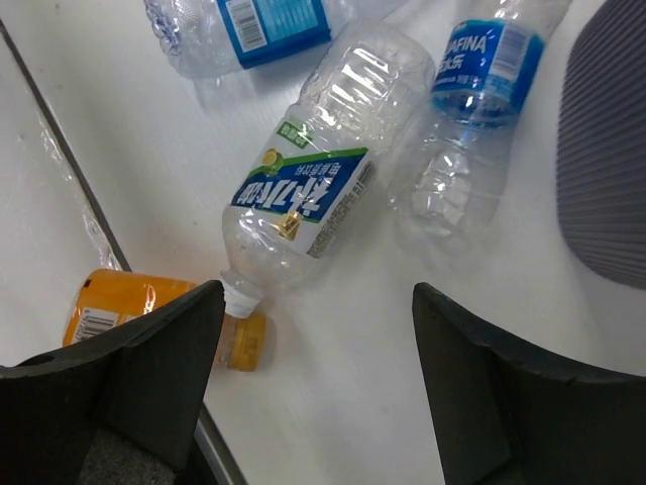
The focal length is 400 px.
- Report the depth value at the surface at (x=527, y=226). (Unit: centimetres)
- It's about 27.4 centimetres away.
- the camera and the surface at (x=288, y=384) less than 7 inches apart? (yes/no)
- No.
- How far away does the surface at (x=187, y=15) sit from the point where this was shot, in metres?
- About 0.250 metres.
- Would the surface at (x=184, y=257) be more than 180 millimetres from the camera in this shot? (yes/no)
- Yes.
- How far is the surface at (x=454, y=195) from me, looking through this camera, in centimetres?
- Roughly 24.6 centimetres from the viewpoint.
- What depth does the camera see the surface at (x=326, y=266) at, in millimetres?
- Its depth is about 288 millimetres.
